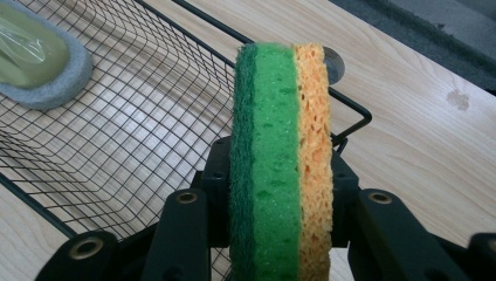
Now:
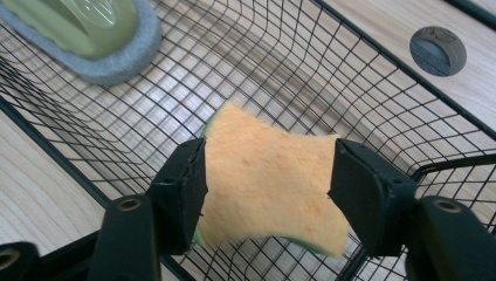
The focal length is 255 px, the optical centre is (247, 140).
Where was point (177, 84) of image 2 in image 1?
[106, 105]
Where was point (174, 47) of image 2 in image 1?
[104, 74]
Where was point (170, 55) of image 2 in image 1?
[100, 81]
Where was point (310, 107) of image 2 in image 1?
[217, 115]
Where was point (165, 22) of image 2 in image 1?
[96, 55]
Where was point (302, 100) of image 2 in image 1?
[211, 111]
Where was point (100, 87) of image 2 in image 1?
[38, 111]
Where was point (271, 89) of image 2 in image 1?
[186, 103]
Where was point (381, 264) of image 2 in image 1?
hidden
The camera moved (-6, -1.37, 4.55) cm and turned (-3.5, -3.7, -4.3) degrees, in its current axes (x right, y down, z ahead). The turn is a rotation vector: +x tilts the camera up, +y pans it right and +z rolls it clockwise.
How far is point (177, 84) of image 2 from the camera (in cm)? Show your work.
In image 1: (106, 105)
Lens distortion: small
Without the rotation = (106, 105) rotated by (3.5, 3.7, 4.3) degrees = (129, 81)
Parallax in x = 129 − 177 = -48 px
Pixels from centre = 129 − 247 = -118 px
Depth = (focal length × move right − pixels from centre × move ahead) / parallax = (255 × (-6) − (-118) × 4.55) / (-48) = (-1530 − (-536.9)) / (-48) = -993.1 / (-48) = 20.7 cm
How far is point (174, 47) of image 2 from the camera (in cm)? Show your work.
In image 1: (104, 74)
Lens distortion: small
Without the rotation = (104, 74) rotated by (3.5, 3.7, 4.3) degrees = (128, 50)
Parallax in x = 128 − 174 = -46 px
Pixels from centre = 128 − 247 = -119 px
Depth = (focal length × move right − pixels from centre × move ahead) / parallax = (255 × (-6) − (-119) × 4.55) / (-46) = (-1530 − (-541.45)) / (-46) = -988.55 / (-46) = 21.5 cm
